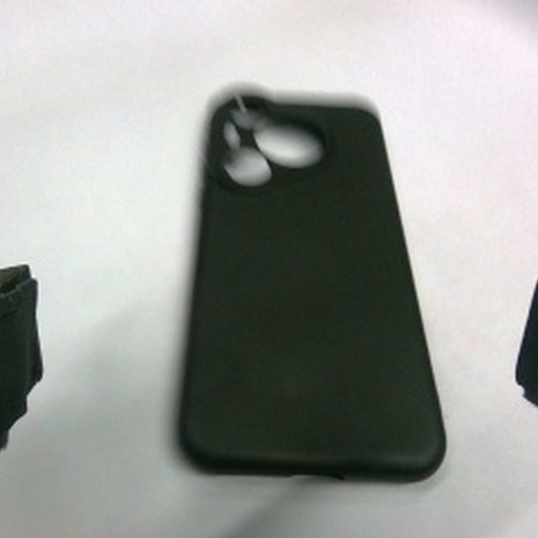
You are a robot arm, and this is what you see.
Q1. Looking at the picture, what's the actual width of the black phone case? [metres]
A1. ~0.074 m

Q2. At what distance from the camera does the black phone case appear? [metres]
A2. ~0.144 m

